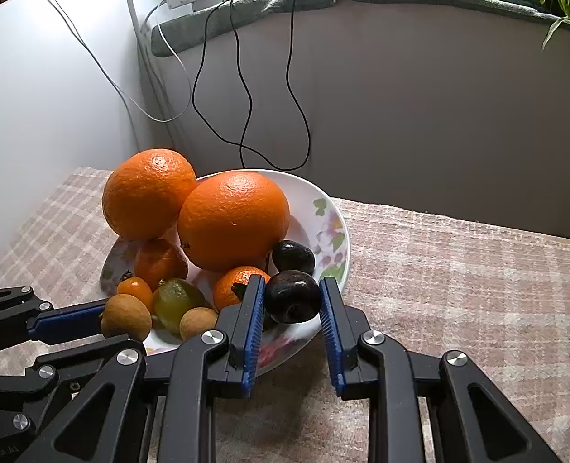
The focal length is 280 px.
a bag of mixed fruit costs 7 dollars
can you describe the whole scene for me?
a plate piled with round fruit, including big orange ones and some smaller dark, green and brown ones, sits on a checked cloth. a black gripper reaches in from the bottom and holds a shiny dark round item between its fingers. behind it is a plain grey panel with thin cables hanging down.
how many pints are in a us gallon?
there are 8 pints in a us gallon.
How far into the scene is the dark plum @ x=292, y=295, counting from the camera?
11.4cm.
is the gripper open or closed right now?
closed around something dark
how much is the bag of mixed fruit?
7 dollars
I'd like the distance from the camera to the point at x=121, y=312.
11.1cm.
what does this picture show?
a black robot gripper is holding a dark round fruit-like object over a plate of assorted fruit on a checked surface.
